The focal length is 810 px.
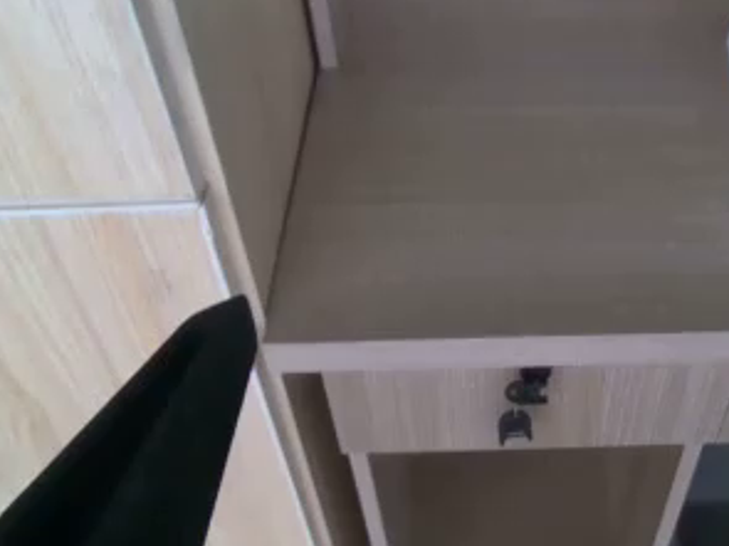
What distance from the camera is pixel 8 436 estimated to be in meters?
0.600

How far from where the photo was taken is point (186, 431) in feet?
0.351

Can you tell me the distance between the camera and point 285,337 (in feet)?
1.728

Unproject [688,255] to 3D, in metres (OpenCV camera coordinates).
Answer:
(0.228, -0.012, 0.545)

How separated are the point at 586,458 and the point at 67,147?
87.1 centimetres

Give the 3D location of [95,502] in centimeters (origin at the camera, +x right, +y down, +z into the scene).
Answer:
(-2.9, 2.5, 9.1)

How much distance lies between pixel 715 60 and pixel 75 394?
0.596 meters

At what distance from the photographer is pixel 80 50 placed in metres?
0.396

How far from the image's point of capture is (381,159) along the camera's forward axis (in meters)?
0.653

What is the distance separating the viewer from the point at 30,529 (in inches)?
3.40

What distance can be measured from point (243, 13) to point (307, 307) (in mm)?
184

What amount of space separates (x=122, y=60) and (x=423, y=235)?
0.252 meters

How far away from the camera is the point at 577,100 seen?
68.7 centimetres

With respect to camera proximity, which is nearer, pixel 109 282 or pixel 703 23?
pixel 109 282

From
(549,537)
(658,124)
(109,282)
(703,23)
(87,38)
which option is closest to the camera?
(87,38)

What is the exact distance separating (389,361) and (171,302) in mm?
137

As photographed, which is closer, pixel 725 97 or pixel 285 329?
pixel 285 329

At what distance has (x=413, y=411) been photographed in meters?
0.578

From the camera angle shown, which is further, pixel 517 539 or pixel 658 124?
pixel 517 539

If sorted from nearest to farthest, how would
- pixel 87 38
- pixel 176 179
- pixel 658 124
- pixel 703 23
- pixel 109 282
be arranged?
pixel 87 38, pixel 176 179, pixel 109 282, pixel 658 124, pixel 703 23

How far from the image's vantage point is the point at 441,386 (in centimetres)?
55.4

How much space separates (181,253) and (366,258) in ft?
0.472

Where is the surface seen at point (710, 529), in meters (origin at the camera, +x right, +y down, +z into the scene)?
(0.505, 0.376, 1.090)
